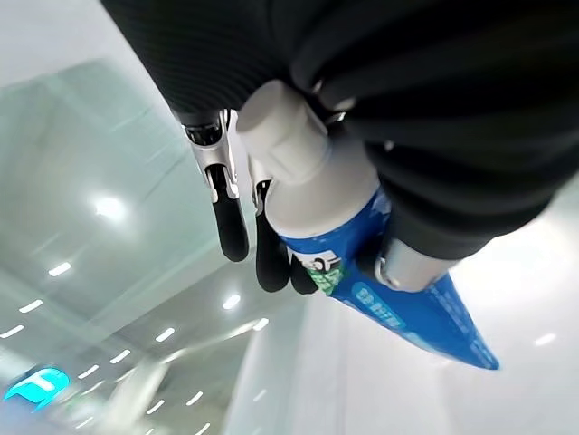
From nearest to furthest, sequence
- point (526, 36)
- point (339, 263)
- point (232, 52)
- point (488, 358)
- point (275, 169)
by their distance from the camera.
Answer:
point (526, 36) → point (232, 52) → point (275, 169) → point (339, 263) → point (488, 358)

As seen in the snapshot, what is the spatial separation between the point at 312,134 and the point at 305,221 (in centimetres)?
3.0

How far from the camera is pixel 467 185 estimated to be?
2.35 inches

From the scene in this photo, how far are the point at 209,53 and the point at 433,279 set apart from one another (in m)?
0.108

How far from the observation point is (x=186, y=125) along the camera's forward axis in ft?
0.379

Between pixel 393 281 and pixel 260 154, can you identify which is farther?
pixel 393 281

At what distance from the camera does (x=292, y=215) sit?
9.6 centimetres

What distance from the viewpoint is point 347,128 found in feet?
0.226

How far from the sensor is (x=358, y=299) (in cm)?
12.5

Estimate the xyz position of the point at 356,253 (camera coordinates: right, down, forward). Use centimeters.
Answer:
(2.3, 0.7, 10.9)

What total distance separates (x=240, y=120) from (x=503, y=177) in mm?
63

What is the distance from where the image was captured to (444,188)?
62mm

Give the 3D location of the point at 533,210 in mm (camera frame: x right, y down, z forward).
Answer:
(56, -6, 66)

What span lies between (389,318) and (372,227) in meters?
0.050

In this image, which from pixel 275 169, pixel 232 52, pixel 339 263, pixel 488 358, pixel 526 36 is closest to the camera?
pixel 526 36

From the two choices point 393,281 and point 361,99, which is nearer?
point 361,99

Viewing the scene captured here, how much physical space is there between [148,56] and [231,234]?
0.332ft

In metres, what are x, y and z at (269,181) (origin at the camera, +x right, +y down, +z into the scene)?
(-0.013, -0.025, 0.130)

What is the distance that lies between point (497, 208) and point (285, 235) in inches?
2.44

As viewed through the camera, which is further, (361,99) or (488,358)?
(488,358)

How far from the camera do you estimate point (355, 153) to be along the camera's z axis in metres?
0.086

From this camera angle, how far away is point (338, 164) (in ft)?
0.283

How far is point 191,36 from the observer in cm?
6.1
